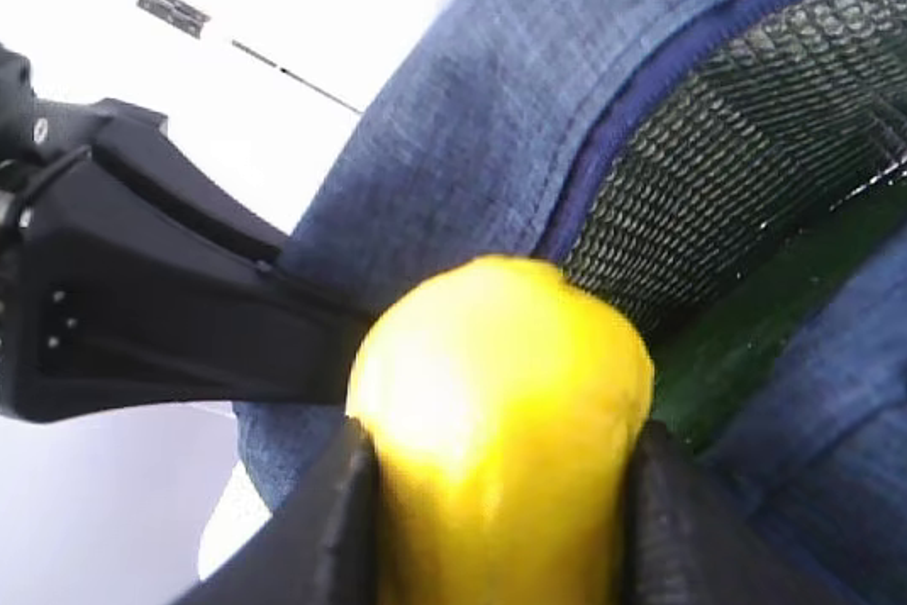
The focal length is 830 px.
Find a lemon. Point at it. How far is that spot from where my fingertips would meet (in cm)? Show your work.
Where the fingertips would meet: pixel (499, 474), depth ≈ 12.1 cm
Lemon: pixel (500, 385), depth ≈ 9.7 cm
Ahead = object depth - fingertip depth = 9.7 - 12.1 = -2.4 cm
Right of the fingertips ≈ 0.0 cm
Down from the fingertips ≈ -1.5 cm
Straight-line distance = sqrt(ahead^2 + right^2 + down^2) = sqrt((-2.4)^2 + 0.0^2 + (-1.5)^2) = 2.8 cm
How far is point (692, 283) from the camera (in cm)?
25.7
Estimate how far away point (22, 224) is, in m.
0.15
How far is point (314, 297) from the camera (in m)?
0.17
